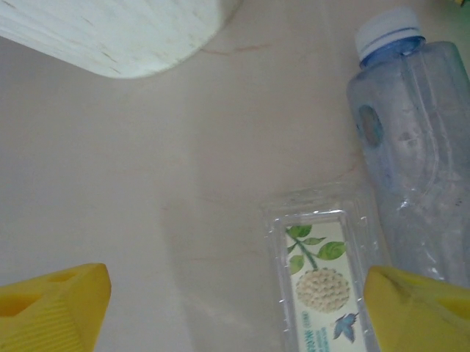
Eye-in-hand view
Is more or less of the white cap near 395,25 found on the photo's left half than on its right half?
Less.
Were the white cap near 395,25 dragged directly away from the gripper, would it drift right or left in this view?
Right.
